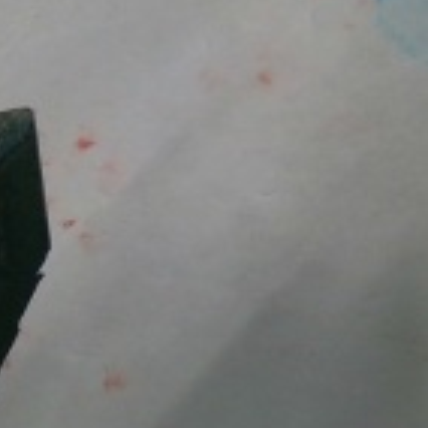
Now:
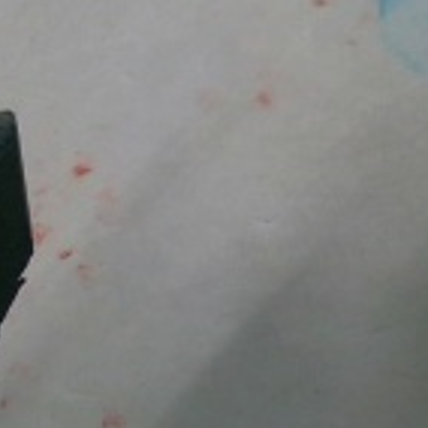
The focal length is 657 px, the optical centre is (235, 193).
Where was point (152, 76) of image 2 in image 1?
[154, 55]
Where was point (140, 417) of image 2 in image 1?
[141, 377]
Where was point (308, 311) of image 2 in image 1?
[305, 279]
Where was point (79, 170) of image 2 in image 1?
[82, 143]
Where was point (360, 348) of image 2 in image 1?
[354, 312]
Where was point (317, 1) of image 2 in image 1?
out of view
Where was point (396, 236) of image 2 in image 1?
[390, 209]
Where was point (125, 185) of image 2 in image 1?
[127, 158]
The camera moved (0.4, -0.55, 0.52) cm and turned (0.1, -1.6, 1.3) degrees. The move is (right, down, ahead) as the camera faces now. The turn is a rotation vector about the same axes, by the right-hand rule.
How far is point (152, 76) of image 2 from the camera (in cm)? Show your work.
Match in image 1: (154, 55)
Lens distortion: small
Without the rotation = (154, 55) rotated by (-0.1, 1.6, -1.3) degrees = (170, 58)
Parallax in x = 170 - 152 = 18 px
Pixels from centre = 170 - 235 = -65 px
Depth = (focal length * move right - pixels from centre * move ahead) / parallax = (657 * 0.4 - (-65) * 0.52) / 18 = (262.8 - (-33.8)) / 18 = 296.6 / 18 = 16.5 cm
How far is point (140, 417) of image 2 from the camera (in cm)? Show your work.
Match in image 1: (141, 377)
Lens distortion: small
Without the rotation = (141, 377) rotated by (-0.1, 1.6, -1.3) degrees = (164, 379)
Parallax in y = 379 - 417 = -38 px
Pixels from centre = 379 - 193 = 186 px
Depth = (focal length * move down - pixels from centre * move ahead) / parallax = (657 * (-0.55) - 186 * 0.52) / (-38) = (-361.35 - 96.72) / (-38) = -458.07 / (-38) = 12.1 cm
